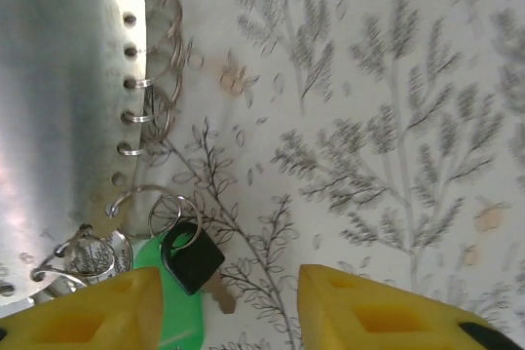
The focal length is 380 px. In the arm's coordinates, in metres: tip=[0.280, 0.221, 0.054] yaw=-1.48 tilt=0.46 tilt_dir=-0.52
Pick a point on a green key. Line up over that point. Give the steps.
Green key: pixel (172, 320)
Going straight down, the gripper lands at: (201, 241)
Offset right in the image ≈ -0.009 m
Offset up in the image ≈ -0.026 m
Image right, in the arm's axes = (cos(yaw), sin(yaw)) = (cos(-1.48), sin(-1.48)) = (0.091, -0.996)
Image up, in the arm's axes = (-sin(yaw), cos(yaw)) = (0.996, 0.091)
Move = offset right · image right + offset up · image up = -0.009 · (0.091, -0.996) + (-0.026) · (0.996, 0.091) = (-0.027, 0.007) m
Target = tip + move = (0.280, 0.221) + (-0.027, 0.007) = (0.253, 0.228) m
Distance to move = √((-0.027)² + 0.007²) = 0.028 m
Lined up to begin with (within 0.02 m)? 0.028 ≥ 0.02, so no
